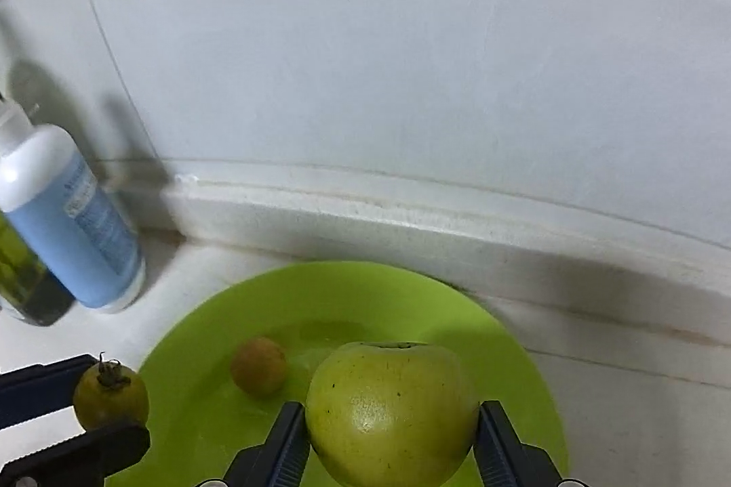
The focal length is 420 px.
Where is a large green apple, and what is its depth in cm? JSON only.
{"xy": [390, 411], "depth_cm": 9.8}
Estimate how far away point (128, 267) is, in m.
0.231
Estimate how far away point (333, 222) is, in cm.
22.2
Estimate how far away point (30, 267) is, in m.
0.208
